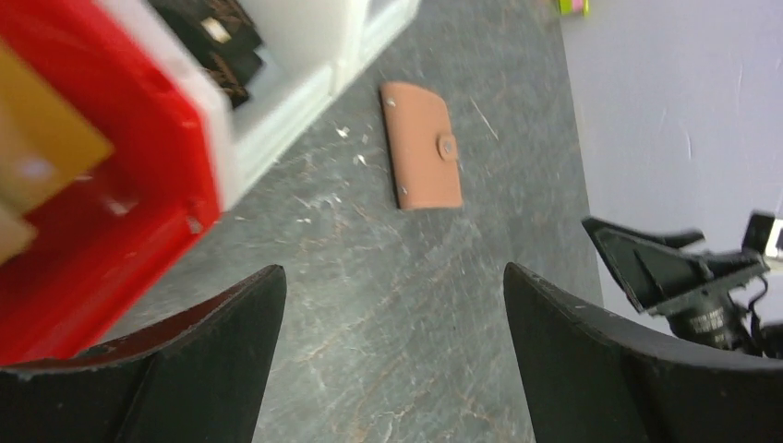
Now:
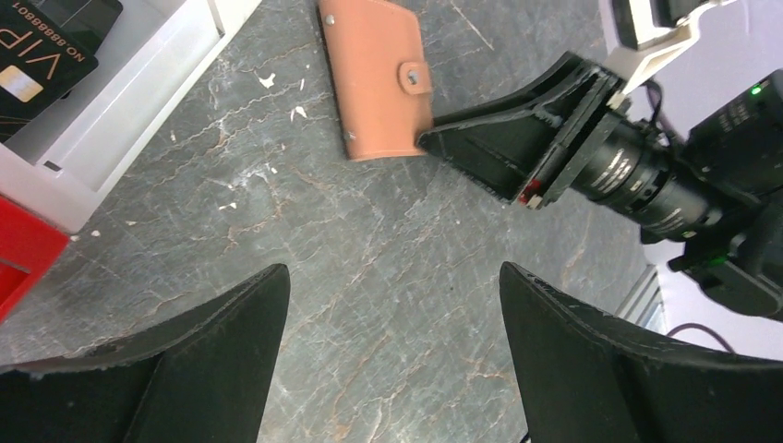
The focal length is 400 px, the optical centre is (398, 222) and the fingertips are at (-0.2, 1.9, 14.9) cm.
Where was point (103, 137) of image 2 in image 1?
[258, 146]
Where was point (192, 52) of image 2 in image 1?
[314, 101]
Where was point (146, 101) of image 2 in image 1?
[284, 127]
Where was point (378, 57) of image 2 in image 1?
[424, 131]
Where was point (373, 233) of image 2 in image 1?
[401, 266]
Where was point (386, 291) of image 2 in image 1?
[405, 317]
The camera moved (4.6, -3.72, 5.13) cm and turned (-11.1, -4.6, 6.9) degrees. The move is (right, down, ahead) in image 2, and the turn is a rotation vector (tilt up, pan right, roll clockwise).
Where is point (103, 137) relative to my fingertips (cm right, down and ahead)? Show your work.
Same point in image 1: (258, 146)
Lens distortion: small
Corrected for the turn = (258, 146) rotated by (11.1, 4.6, -6.9) degrees = (274, 81)
Shift in x = 274 - 103 = 171 px
Pixels from centre = 274 - 398 = -124 px
Depth = (focal length * move right - pixels from centre * move ahead) / shift = (400 * 4.6 - (-124) * 5.13) / 171 = (1840 - (-636.12)) / 171 = 2476.12 / 171 = 14.5 cm
Right of the camera = (x - centre x) * depth / focal length = (103 - 398) * 14.5 / 400 = -10.7 cm
Down from the camera = (y - centre y) * depth / focal length = (137 - 222) * 14.5 / 400 = -3.1 cm
From the fingertips = (right, down, depth) - fingertips = (-10.7, -3.1, 14.5) - (-0.2, 1.9, 14.9) = (-10.5, -5.0, -0.4) cm
Would the fingertips close on that exact spot? no
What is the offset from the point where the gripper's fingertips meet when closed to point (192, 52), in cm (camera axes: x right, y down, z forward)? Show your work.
Same point in image 1: (314, 101)
Lens distortion: small
Corrected for the turn = (314, 101) rotated by (11.1, 4.6, -6.9) degrees = (322, 23)
Shift in x = 322 - 192 = 130 px
Pixels from centre = 322 - 398 = -76 px
Depth = (focal length * move right - pixels from centre * move ahead) / shift = (400 * 4.6 - (-76) * 5.13) / 130 = (1840 - (-389.88)) / 130 = 2229.88 / 130 = 17.2 cm
Right of the camera = (x - centre x) * depth / focal length = (192 - 398) * 17.2 / 400 = -8.9 cm
Down from the camera = (y - centre y) * depth / focal length = (52 - 222) * 17.2 / 400 = -7.3 cm
From the fingertips = (right, down, depth) - fingertips = (-8.9, -7.3, 17.2) - (-0.2, 1.9, 14.9) = (-8.7, -9.2, 2.3) cm
Would the fingertips close on that exact spot? no
